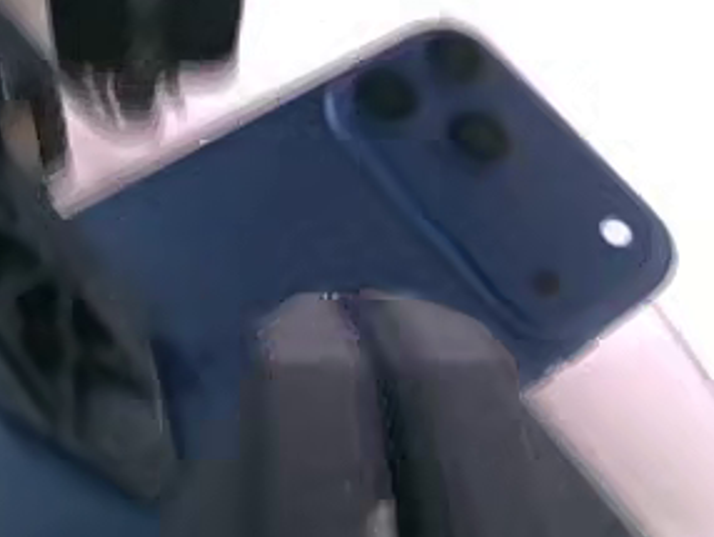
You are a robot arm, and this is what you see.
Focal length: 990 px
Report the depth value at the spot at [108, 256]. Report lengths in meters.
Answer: 0.144 m.
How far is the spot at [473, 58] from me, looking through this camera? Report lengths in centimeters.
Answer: 18.7 cm.
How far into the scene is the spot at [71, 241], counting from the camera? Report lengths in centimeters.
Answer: 14.4 cm.
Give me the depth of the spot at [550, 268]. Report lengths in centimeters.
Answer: 16.2 cm.
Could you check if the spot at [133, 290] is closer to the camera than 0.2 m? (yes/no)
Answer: Yes.
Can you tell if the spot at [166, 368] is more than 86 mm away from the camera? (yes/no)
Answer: Yes.
